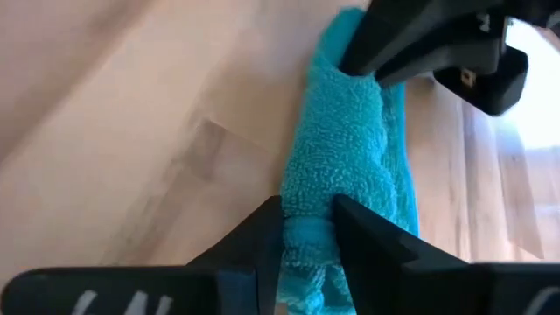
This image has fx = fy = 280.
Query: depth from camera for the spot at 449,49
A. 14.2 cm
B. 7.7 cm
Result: A
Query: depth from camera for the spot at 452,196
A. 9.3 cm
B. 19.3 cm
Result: B
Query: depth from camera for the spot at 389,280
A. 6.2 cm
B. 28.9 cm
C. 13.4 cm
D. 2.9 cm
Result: A
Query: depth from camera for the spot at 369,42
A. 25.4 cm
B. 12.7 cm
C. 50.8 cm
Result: B
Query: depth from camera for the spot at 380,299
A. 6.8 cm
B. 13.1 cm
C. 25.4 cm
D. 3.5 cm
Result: A
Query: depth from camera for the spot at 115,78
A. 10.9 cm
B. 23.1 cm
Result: A
